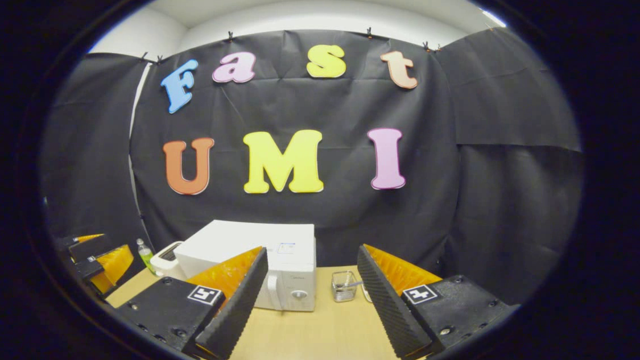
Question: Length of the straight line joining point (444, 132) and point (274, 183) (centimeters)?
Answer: ~88.9 cm

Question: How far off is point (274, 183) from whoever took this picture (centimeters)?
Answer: Close to 79.0 cm.

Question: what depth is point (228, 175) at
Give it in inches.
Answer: 29.1 in, roughly.

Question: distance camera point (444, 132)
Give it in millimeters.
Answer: I'd estimate 734 mm.

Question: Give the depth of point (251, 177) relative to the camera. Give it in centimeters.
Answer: Its depth is about 77.9 cm.

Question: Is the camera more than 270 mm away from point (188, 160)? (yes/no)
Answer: yes

